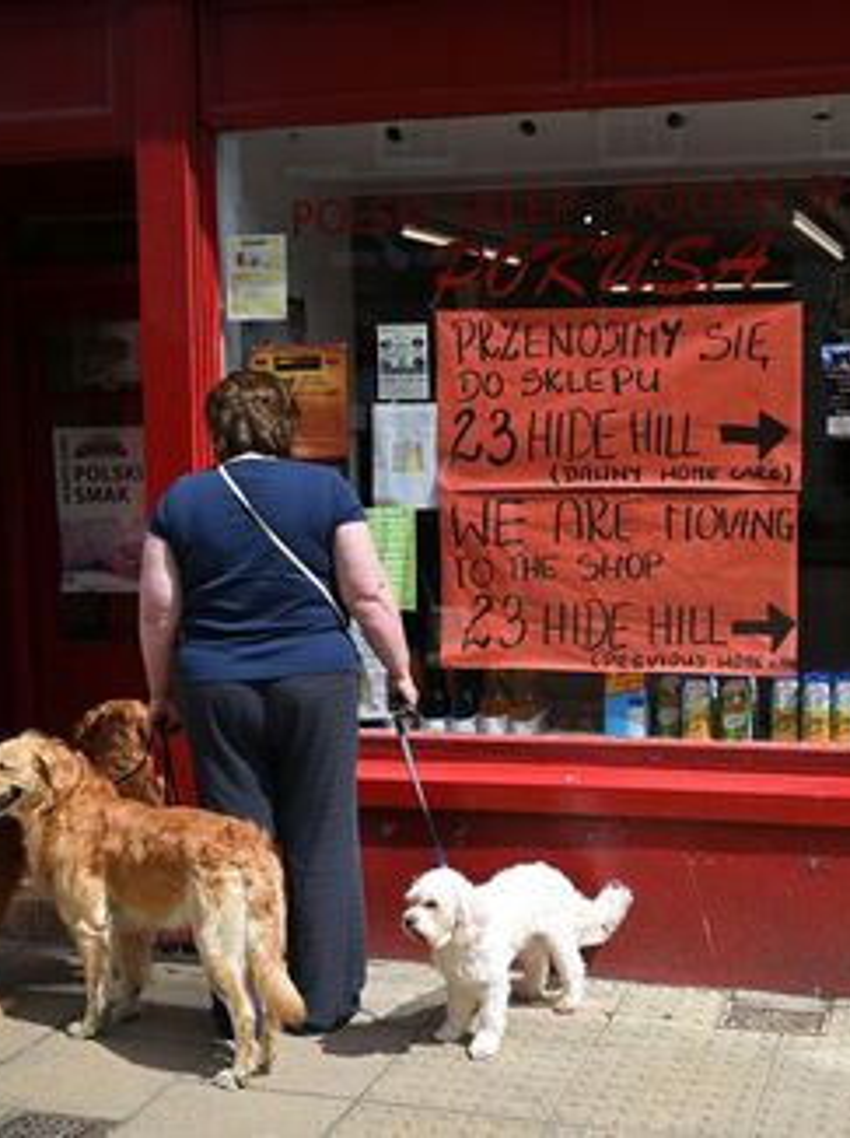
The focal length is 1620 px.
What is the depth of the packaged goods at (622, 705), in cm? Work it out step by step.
Edges: (625, 673), (625, 738)
Physical size ≈ 21.2 cm
Apparent size = 738 − 673 = 65 px
Distance from the camera = focal length × physical size / apparent size = 1620 × 21.2 / 65 = 528.4 cm
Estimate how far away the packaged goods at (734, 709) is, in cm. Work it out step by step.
Edges: (737, 676), (737, 741)
Physical size ≈ 20.7 cm
Apparent size = 741 − 676 = 65 px
Distance from the camera = focal length × physical size / apparent size = 1620 × 20.7 / 65 = 515.9 cm
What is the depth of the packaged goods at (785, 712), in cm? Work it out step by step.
Edges: (785, 675), (785, 742)
Physical size ≈ 21.2 cm
Apparent size = 742 − 675 = 67 px
Distance from the camera = focal length × physical size / apparent size = 1620 × 21.2 / 67 = 512.6 cm
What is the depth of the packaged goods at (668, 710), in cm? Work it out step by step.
Edges: (668, 674), (667, 738)
Physical size ≈ 20.8 cm
Apparent size = √((668 − 667)² + (738 − 674)²) = 64 px
Distance from the camera = focal length × physical size / apparent size = 1620 × 20.8 / 64 = 526.5 cm
